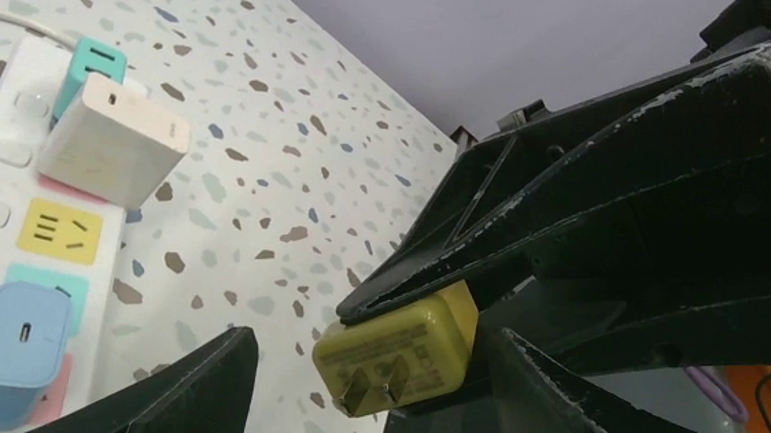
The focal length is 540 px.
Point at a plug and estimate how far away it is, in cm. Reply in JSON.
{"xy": [395, 352], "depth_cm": 14.6}
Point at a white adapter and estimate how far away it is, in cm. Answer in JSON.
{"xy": [111, 143], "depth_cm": 26.8}
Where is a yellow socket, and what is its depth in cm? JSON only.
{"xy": [61, 229], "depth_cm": 27.3}
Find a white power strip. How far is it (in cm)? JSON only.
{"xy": [15, 122], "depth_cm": 29.0}
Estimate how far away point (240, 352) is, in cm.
12.9
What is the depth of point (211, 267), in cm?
35.7
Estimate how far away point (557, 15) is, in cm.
64.4
